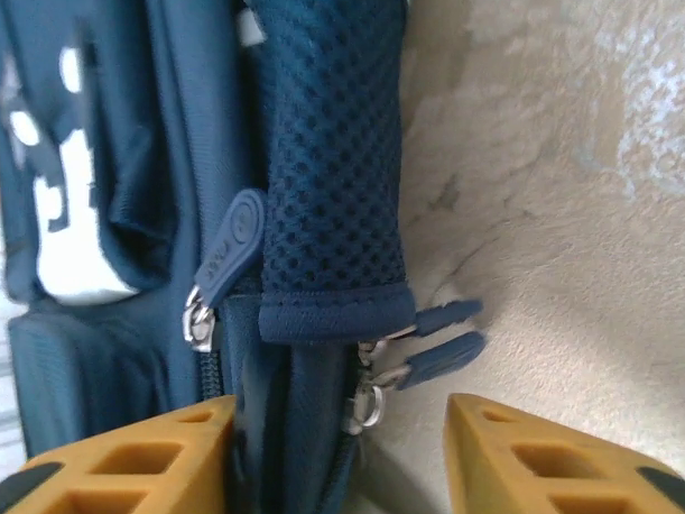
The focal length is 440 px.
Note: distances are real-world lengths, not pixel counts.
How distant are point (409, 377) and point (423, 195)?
61 mm

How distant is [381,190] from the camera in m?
0.08

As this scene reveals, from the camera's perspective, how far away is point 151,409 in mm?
164

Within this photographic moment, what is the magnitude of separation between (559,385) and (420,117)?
0.281 feet

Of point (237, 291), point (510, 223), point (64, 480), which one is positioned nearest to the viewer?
point (64, 480)

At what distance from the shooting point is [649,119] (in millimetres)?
95

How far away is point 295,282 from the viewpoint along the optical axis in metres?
0.07

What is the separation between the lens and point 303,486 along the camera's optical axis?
78mm

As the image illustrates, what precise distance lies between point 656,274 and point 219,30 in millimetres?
112

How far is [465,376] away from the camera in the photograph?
0.13 meters

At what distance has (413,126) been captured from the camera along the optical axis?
0.14 meters

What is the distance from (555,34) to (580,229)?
0.05 metres

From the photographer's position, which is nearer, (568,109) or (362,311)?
(362,311)

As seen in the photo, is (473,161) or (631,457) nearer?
(631,457)

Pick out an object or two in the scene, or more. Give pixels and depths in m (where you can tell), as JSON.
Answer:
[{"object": "mesh strap", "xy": [332, 181]}, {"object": "zipper pulls", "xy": [443, 358], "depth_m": 0.107}]

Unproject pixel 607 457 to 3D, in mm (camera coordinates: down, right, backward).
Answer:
(30, 40, -66)

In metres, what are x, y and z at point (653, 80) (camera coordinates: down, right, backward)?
(-0.038, 0.067, -0.094)

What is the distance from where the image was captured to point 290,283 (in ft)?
0.23
